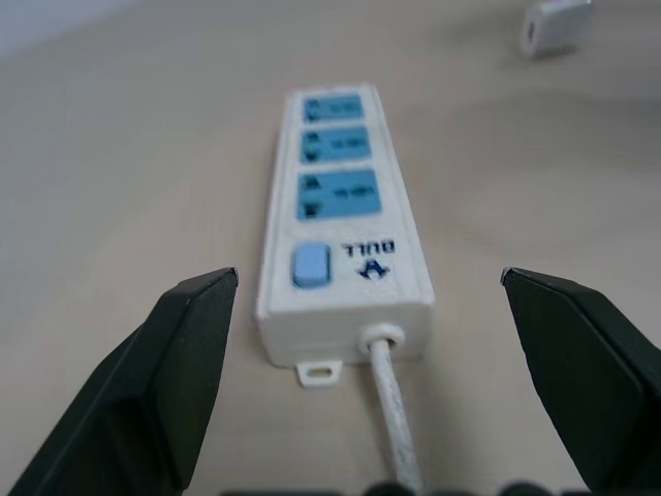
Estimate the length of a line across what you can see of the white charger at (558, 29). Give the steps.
Actual size ≈ 4.7 cm
Edge pixels: (522, 29), (584, 29)
Size in the image = 584 - 522 = 62 px
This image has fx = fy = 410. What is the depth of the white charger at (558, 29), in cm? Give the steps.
Distance = focal length * actual size / size in the image = 410 * 4.7 / 62 = 31.1 cm
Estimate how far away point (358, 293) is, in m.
0.134
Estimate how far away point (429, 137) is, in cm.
26.3
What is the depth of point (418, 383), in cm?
14.6
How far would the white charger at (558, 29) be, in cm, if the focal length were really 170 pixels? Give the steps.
Distance = focal length * actual size / size in the image = 170 * 4.7 / 62 = 12.9 cm
